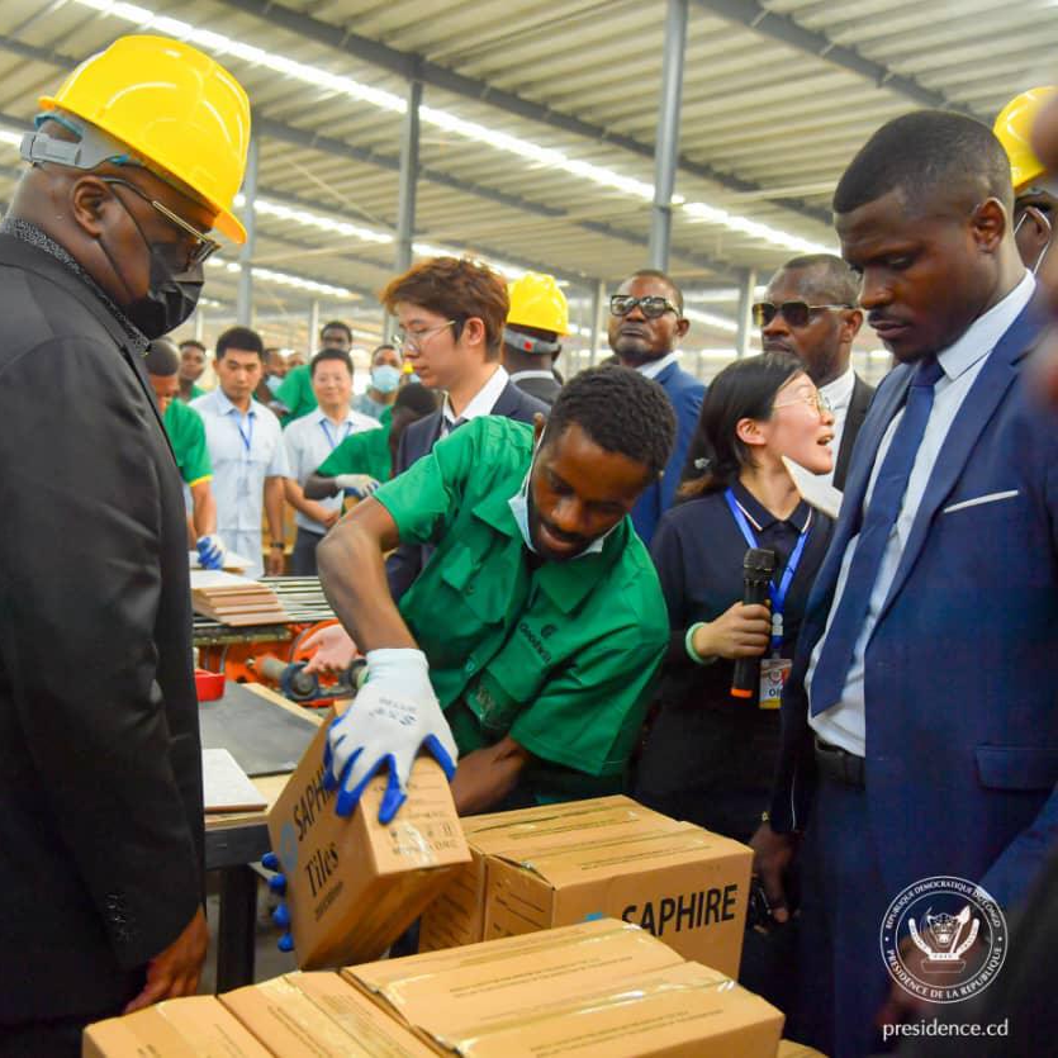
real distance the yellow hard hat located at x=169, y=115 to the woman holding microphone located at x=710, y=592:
115 cm
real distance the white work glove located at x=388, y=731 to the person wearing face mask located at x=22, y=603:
45 cm
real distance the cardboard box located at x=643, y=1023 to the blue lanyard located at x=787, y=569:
105 cm
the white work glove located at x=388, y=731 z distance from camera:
169 cm
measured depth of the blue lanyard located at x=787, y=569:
232 cm
